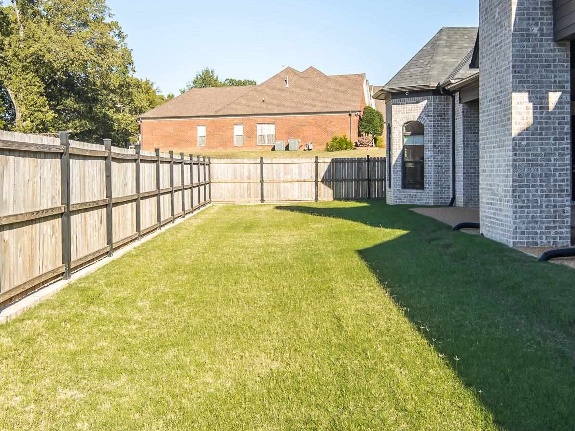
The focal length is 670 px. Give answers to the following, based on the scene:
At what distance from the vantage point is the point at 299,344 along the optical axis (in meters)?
5.77

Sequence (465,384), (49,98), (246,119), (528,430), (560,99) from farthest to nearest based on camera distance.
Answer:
(246,119)
(49,98)
(560,99)
(465,384)
(528,430)

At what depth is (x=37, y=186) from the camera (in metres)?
7.37

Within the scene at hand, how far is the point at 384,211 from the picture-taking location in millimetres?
19077

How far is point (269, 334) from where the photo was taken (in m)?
6.10

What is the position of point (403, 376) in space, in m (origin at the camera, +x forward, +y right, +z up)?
(4.89, 0.81, -1.09)

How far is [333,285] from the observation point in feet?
27.4

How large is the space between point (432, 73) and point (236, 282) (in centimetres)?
1462

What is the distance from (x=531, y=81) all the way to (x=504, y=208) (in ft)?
6.90

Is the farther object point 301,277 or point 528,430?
point 301,277

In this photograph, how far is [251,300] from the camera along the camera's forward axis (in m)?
7.50

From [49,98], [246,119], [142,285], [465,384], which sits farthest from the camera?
[246,119]

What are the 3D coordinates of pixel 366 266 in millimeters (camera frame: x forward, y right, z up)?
(9653, 1109, -673)

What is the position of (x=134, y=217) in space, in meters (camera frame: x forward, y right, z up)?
(11.97, -2.67, 0.02)

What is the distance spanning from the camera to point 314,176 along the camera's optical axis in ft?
83.5

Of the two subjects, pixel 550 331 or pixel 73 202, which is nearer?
pixel 550 331

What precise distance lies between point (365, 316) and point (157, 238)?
7.15 meters

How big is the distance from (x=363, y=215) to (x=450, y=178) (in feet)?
14.8

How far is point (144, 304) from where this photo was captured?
732 centimetres

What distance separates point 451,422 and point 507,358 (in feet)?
4.39

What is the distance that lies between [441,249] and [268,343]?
5.69m

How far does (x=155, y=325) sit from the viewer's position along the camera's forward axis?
6480 mm

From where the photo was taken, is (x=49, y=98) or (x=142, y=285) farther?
(x=49, y=98)
